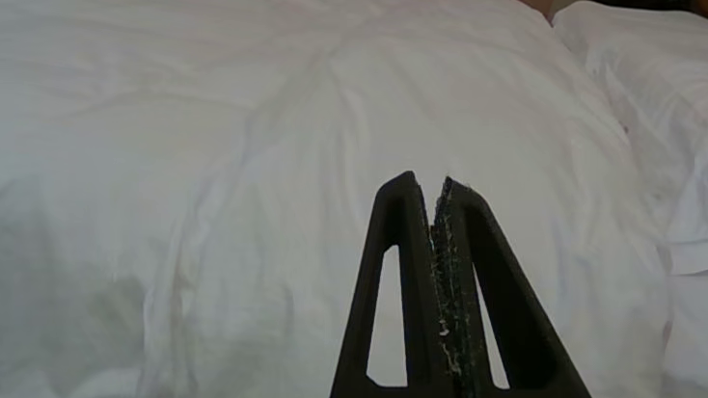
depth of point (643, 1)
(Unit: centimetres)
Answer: 195.9cm
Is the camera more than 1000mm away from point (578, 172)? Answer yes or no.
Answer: no
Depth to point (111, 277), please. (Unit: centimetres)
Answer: 49.3cm
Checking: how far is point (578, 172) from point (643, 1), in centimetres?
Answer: 173.0cm
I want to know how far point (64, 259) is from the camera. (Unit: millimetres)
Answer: 506mm
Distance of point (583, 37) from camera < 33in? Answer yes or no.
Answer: no
